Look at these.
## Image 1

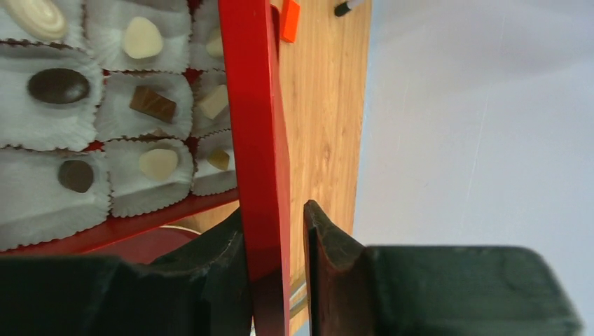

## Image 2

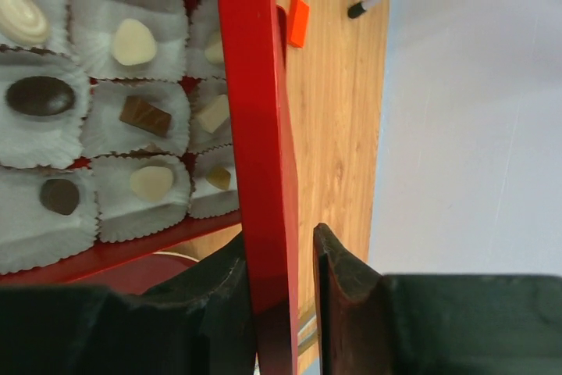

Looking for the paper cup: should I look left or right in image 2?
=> left
